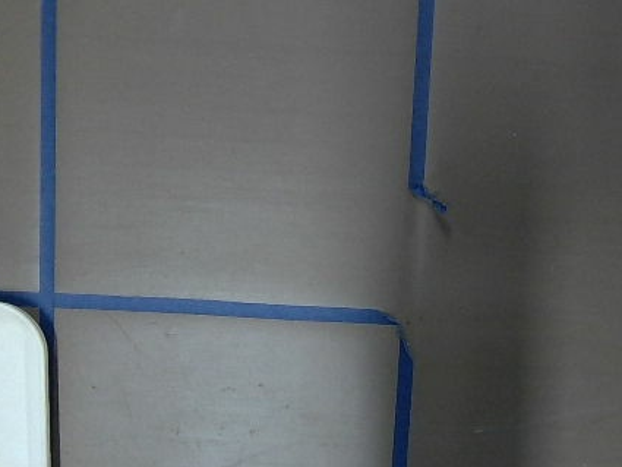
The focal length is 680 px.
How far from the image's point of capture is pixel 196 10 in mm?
441

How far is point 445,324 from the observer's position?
0.44 meters

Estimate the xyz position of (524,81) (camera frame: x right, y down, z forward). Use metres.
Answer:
(0.137, -0.098, 0.425)

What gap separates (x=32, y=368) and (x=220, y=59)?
9.43 inches

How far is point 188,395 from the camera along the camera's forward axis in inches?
18.21

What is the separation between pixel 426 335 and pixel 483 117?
14.7 centimetres

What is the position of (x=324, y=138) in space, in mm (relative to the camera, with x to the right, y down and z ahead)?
(9, -62, 440)

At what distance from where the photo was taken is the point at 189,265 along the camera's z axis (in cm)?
45.5

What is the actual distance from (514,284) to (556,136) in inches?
3.93

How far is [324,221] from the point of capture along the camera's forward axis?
444mm

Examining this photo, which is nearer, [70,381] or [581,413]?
[581,413]

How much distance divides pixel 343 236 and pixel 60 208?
0.610ft

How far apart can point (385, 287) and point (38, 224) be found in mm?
232

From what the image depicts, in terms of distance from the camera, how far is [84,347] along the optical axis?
467 millimetres

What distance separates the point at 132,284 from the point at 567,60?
318 mm

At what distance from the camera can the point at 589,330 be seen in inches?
17.06

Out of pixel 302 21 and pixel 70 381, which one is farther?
pixel 70 381

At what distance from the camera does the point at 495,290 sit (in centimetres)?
43.7

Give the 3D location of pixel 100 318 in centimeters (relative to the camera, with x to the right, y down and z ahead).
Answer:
(-13.9, 5.7, 46.4)

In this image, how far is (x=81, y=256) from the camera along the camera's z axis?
462 mm
